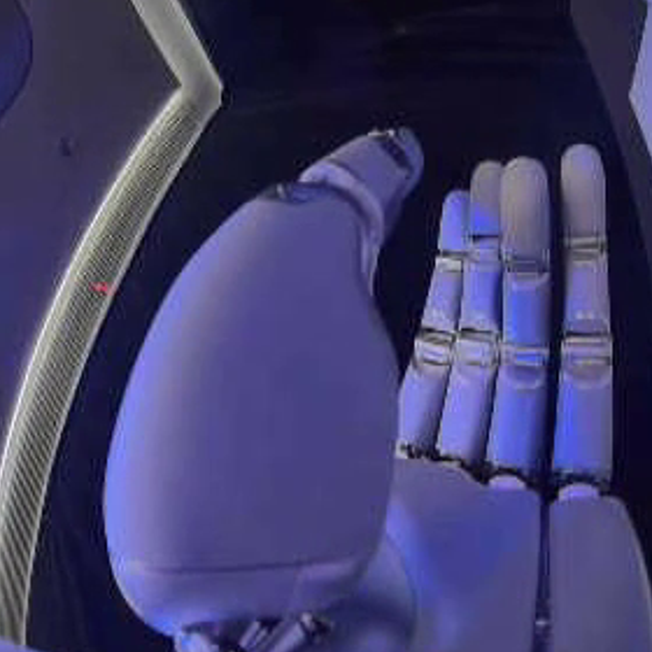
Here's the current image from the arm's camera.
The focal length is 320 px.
nearer the camera? the point at 159,196 or the point at 91,252 The point at 91,252
nearer the camera? the point at 422,110 or the point at 273,126 The point at 422,110
nearer the camera? the point at 147,66 or the point at 378,96 The point at 378,96
Can you tell how far the point at 112,299 is from the camera? 126.0 centimeters
Say how far the point at 378,96 is from the point at 422,110. 19.2 centimeters
Give an estimate of the distance between the point at 273,126 and the point at 159,196. 64.3 centimeters
Please give distance of the point at 91,252 from the point at 112,299. 18.9 centimeters
